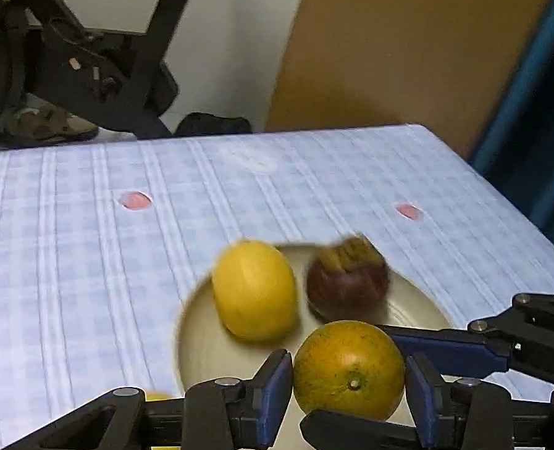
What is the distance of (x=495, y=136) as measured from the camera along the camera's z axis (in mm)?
628

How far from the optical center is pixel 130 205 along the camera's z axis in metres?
0.374

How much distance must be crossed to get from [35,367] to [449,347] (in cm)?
23.3

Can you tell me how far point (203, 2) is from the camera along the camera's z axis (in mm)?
1126

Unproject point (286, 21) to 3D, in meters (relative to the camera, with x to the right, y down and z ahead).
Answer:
(0.012, -0.548, 1.169)

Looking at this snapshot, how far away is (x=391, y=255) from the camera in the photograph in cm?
39.3

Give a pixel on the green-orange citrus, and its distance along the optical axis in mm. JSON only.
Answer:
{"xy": [349, 371], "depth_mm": 144}

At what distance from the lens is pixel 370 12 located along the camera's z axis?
55.2cm

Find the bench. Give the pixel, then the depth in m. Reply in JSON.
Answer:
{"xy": [46, 237], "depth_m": 0.326}

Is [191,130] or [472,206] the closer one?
[472,206]

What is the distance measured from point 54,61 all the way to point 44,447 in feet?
3.602

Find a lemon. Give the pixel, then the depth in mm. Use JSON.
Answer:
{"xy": [254, 291], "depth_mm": 267}

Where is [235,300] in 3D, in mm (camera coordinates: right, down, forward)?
(-25, 44, 268)

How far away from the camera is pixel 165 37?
91.4cm

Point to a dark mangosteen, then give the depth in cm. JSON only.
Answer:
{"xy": [347, 278], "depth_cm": 28.9}

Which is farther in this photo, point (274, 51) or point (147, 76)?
point (274, 51)

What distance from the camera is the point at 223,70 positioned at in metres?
1.248

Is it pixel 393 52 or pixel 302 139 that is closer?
pixel 302 139

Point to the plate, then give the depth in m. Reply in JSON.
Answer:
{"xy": [194, 360], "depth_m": 0.266}

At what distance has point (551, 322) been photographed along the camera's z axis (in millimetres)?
156

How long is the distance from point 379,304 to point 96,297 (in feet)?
0.629

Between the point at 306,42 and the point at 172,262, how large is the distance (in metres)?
0.392
